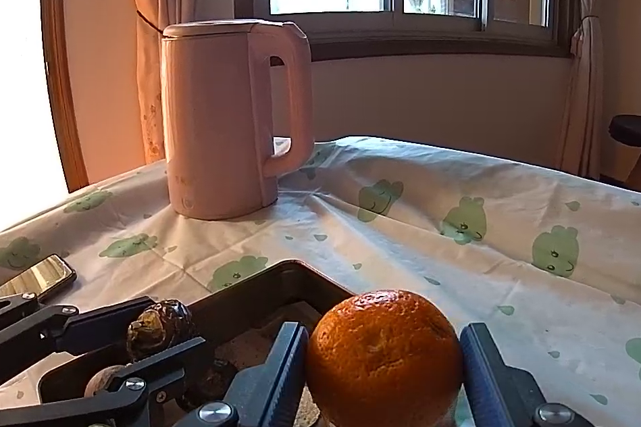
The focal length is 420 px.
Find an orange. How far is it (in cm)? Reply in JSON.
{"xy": [381, 355], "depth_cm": 10.2}
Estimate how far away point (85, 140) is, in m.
0.886
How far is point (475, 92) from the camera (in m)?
1.677
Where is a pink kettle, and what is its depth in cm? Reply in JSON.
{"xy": [224, 163], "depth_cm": 42.1}
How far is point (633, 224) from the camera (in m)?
0.326
